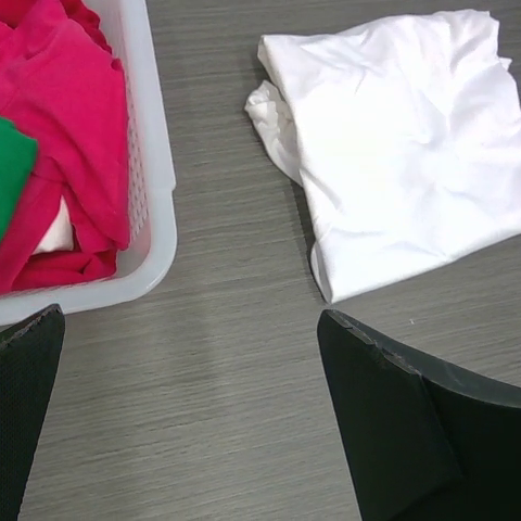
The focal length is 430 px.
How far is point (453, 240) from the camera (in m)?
0.339
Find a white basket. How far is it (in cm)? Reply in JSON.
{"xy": [145, 261], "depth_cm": 23.8}
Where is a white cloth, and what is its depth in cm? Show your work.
Position in the image: (404, 135)
Endpoints: (357, 27), (450, 262)
Size in the image = √((450 - 357)² + (262 - 27)²) = 253 px
Real size ≈ 22.1 cm
Depth = focal length × real size / size in the image = 430 × 22.1 / 253 = 37.6 cm
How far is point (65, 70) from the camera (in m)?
0.261
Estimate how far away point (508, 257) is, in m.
0.371
